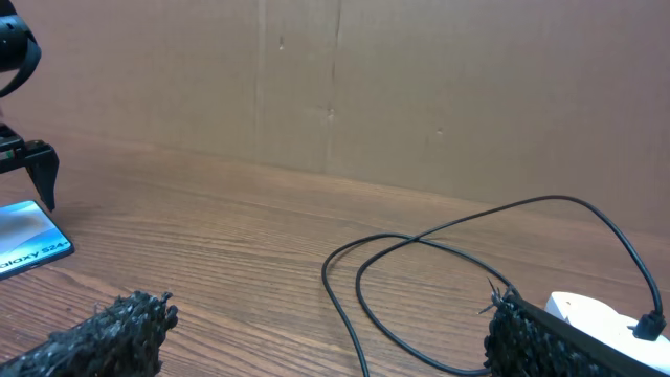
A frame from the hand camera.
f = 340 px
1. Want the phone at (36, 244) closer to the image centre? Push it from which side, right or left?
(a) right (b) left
(b)
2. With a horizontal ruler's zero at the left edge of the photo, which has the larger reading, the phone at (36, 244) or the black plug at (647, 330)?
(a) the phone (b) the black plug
(b)
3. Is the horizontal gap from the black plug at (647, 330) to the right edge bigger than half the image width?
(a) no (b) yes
(a)
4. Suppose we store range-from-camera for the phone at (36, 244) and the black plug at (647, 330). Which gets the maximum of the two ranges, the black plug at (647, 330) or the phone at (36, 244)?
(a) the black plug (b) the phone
(b)
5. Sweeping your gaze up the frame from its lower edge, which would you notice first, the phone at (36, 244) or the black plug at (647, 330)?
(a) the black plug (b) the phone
(a)
